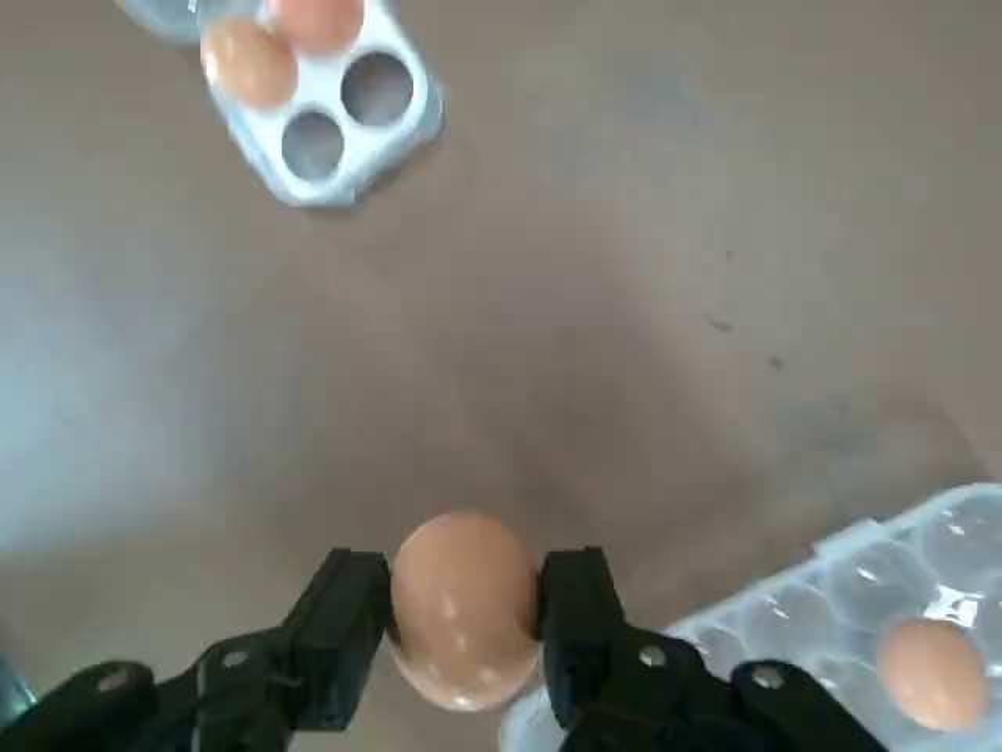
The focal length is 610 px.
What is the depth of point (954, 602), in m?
0.293
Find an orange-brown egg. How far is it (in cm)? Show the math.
Location: (465, 603)
Endpoints: (463, 511), (467, 711)
Size in pixels = √((467 − 463)² + (711 − 511)²) = 200 px
Physical size ≈ 4.2 cm
Depth = focal length × physical size ÷ size in pixels = 610 × 4.2 ÷ 200 = 12.8 cm
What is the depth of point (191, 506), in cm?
41.0
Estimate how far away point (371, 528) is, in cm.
38.3
